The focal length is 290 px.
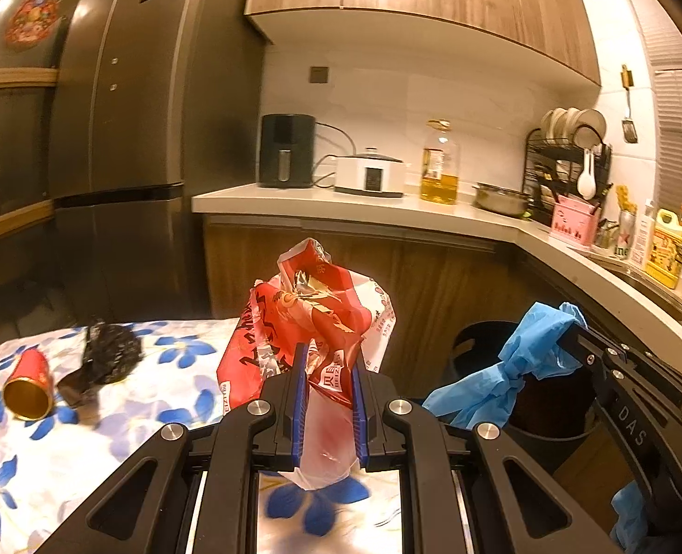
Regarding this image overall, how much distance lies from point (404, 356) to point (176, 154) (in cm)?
95.3

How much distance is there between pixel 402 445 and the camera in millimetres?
64

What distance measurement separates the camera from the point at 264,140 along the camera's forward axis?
0.997 metres

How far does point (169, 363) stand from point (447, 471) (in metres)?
0.385

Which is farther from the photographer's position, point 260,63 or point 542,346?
point 260,63

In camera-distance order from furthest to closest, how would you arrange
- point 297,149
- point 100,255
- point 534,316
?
point 297,149, point 100,255, point 534,316

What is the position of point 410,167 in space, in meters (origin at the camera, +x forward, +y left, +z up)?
(1.217, -0.317, 0.499)

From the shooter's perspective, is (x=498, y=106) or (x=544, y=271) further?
(x=498, y=106)

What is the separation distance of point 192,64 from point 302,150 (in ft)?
1.797

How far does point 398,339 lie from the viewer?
0.914 m

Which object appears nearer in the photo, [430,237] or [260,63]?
[430,237]

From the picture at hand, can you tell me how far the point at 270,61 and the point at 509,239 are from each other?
1280 millimetres

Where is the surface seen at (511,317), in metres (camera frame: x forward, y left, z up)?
(0.750, -0.516, -0.117)

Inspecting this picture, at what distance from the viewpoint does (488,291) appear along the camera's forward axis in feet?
2.714

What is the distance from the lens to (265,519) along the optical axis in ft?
0.533

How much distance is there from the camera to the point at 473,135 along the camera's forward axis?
1.140 meters

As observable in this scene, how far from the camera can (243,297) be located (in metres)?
0.899

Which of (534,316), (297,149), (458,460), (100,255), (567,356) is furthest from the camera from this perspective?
(297,149)

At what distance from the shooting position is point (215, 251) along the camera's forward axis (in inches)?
33.29

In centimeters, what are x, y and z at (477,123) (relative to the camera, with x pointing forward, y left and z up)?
(111.7, -65.3, 72.8)

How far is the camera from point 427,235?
2.570ft

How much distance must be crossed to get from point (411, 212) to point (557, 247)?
1.317 ft

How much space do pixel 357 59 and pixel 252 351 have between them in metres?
1.394
